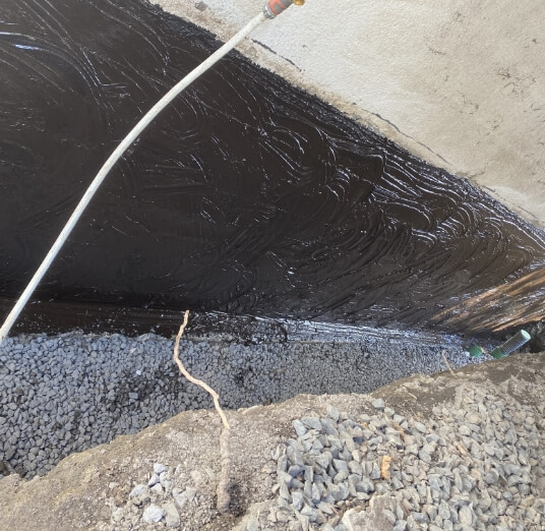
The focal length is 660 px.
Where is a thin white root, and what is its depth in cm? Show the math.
Location: (225, 422)
Edge pixels: (186, 310), (227, 512)
Span in the image = √((227 − 186)² + (512 − 310)²) = 206 px
Actual span ≈ 50.0 cm
Depth = focal length × actual span / span in the image = 660 × 50.0 / 206 = 160.2 cm
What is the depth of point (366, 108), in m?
2.040
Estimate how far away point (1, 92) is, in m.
1.796
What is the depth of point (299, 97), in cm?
198.6
